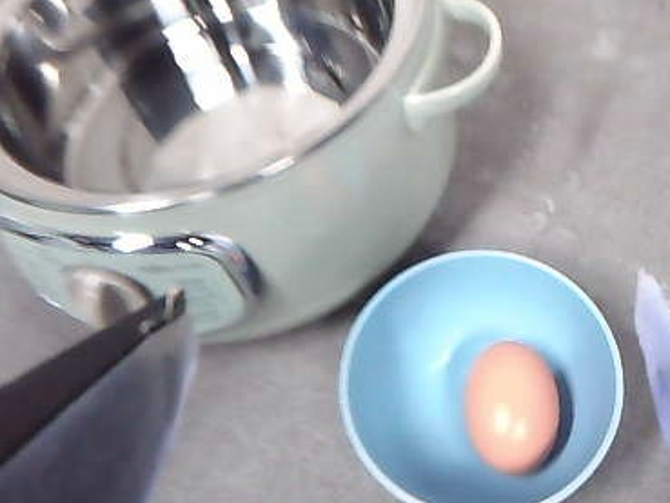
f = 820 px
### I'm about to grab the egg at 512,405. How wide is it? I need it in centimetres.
4.1 centimetres

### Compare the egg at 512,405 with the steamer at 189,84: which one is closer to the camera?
the egg

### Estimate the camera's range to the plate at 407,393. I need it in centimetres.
38.7 centimetres

